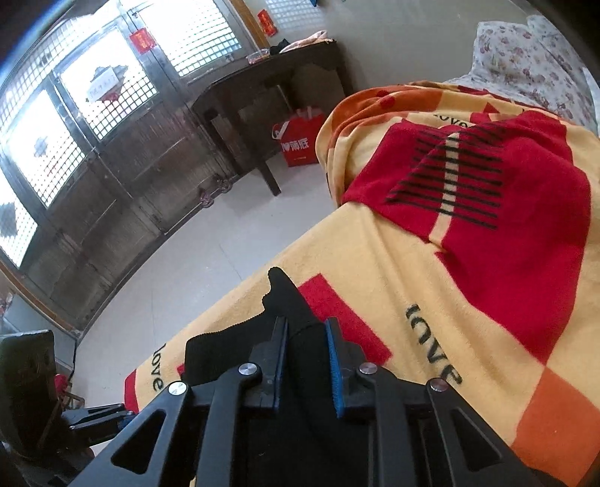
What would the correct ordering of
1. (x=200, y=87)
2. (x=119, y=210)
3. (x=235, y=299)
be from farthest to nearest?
1. (x=119, y=210)
2. (x=200, y=87)
3. (x=235, y=299)

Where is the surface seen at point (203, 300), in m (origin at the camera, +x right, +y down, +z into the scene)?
(-0.505, 0.179, 1.102)

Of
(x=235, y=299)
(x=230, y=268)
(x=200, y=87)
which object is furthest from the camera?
(x=200, y=87)

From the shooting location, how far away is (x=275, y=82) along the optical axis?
4.890 ft

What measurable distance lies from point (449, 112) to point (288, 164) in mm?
1460

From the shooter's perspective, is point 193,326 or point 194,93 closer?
point 193,326

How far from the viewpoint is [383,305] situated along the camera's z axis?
5.52 inches

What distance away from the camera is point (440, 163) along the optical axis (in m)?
0.154

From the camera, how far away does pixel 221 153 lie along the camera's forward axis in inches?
70.84

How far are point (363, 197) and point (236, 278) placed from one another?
38.54 inches

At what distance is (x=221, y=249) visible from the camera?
131.8cm

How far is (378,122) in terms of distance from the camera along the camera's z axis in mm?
289

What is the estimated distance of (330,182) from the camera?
1.250ft

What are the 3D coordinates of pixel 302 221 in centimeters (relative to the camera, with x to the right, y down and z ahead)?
(0.2, -22.4, 114.8)

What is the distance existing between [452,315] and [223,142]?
204.0 centimetres

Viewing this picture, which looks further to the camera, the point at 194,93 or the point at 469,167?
the point at 194,93

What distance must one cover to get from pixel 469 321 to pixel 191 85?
85.45 inches

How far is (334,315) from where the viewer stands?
0.154 meters

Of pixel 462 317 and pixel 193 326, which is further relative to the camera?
pixel 193 326

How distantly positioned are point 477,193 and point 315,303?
0.507 ft

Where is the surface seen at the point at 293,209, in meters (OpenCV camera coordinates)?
(-0.047, -0.311, 1.247)

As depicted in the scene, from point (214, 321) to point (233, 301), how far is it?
0.025 metres

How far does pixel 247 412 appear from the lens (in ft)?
0.216
